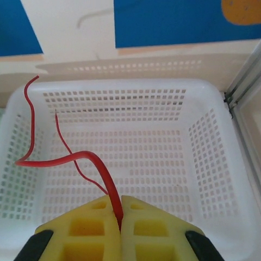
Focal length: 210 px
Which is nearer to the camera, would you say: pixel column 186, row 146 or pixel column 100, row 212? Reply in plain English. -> Pixel column 100, row 212, it seems.
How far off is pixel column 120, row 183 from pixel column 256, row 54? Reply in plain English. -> About 34.0cm.
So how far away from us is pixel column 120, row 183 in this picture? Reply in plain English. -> It's roughly 38.0cm from the lens.
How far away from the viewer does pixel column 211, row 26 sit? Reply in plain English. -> It's about 34.6cm away.
